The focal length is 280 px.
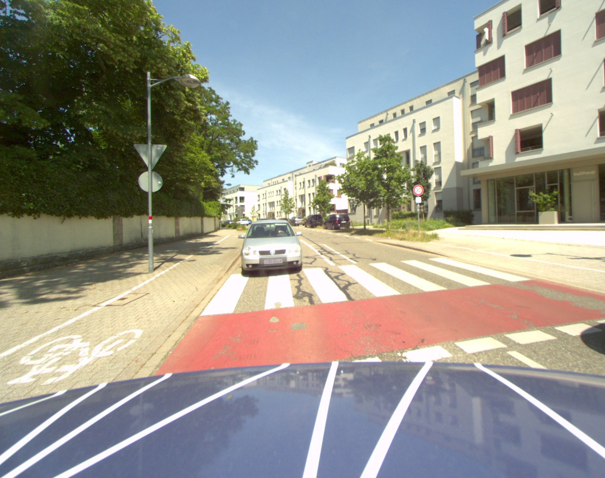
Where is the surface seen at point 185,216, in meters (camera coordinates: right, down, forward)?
(-7.53, -1.54, 19.43)

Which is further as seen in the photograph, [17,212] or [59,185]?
[59,185]

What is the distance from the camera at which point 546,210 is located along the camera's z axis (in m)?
15.5

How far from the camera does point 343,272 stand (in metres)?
7.98

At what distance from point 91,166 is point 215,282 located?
6.84 m

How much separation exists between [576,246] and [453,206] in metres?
19.7

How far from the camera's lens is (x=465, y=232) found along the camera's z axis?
1729cm

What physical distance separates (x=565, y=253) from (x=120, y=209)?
1677 cm

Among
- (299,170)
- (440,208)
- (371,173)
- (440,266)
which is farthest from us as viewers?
(299,170)

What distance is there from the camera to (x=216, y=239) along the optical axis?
20.2 m

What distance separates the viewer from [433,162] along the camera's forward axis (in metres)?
30.1

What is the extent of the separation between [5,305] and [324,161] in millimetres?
56376

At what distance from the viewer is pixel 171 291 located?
706cm

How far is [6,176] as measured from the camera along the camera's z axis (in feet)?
26.1

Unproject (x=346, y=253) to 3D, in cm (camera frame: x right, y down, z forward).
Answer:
(197, 61, 1177)

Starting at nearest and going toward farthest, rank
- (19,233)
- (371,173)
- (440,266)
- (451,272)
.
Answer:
1. (451,272)
2. (440,266)
3. (19,233)
4. (371,173)

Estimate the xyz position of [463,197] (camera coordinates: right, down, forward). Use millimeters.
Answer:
(18014, -4600, 28635)

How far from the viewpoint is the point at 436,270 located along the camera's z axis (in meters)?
7.50

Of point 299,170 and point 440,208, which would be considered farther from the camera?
point 299,170

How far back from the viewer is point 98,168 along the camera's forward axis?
10.7m

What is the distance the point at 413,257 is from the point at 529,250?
14.7 ft

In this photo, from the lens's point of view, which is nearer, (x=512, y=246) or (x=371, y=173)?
(x=512, y=246)

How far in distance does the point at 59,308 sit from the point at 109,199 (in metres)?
6.68
